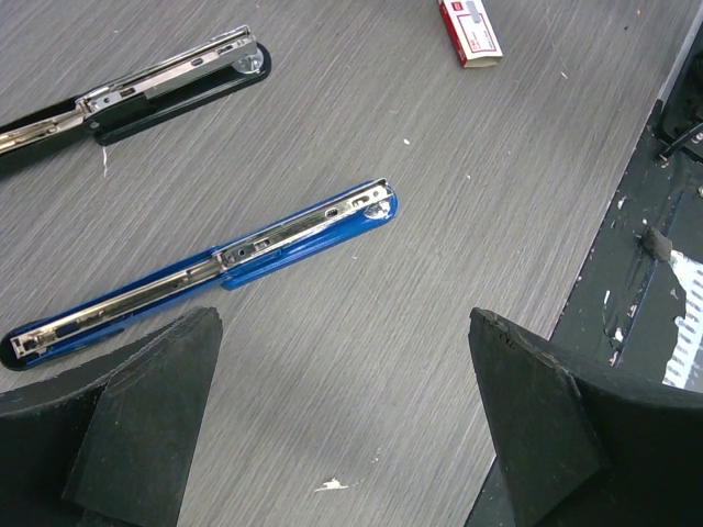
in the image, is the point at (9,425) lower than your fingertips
yes
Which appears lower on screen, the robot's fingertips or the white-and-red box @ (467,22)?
the robot's fingertips
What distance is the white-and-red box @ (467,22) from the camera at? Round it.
0.40 m
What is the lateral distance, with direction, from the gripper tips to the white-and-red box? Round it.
right: 0.11 m
